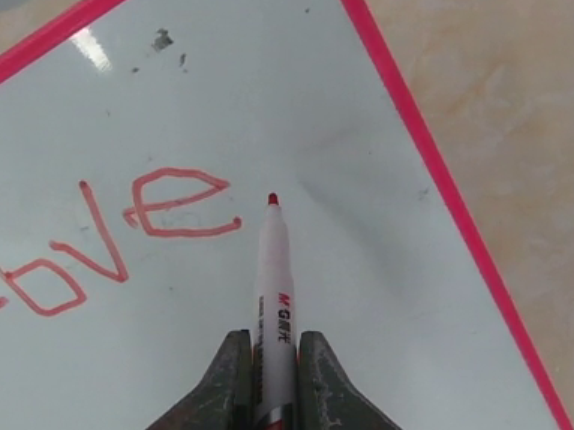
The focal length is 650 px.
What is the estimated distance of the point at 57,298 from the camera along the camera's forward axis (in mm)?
225

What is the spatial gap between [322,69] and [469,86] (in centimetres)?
22.2

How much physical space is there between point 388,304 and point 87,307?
10.8 cm

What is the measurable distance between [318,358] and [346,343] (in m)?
0.135

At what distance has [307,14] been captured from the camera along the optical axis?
17.8 cm

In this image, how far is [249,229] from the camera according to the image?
0.215 metres

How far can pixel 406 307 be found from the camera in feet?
0.780

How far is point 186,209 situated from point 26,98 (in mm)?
57

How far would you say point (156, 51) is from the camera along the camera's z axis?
0.182 meters

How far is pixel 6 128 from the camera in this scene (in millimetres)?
192

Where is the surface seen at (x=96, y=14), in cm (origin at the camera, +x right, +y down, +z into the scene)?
(-5.0, -5.3, 17.5)

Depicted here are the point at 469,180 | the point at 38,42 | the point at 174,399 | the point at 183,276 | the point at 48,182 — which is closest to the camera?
the point at 38,42

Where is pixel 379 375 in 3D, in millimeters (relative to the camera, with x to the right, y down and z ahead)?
(37, 64, 256)

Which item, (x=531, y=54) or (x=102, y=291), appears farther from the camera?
(x=531, y=54)

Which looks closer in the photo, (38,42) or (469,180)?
(38,42)

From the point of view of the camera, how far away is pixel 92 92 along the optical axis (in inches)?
7.36

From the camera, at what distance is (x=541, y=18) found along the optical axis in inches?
14.89

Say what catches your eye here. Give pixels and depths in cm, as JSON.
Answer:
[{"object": "red marker", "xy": [270, 288], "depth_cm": 14.7}, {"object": "whiteboard", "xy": [114, 116], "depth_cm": 19.1}]
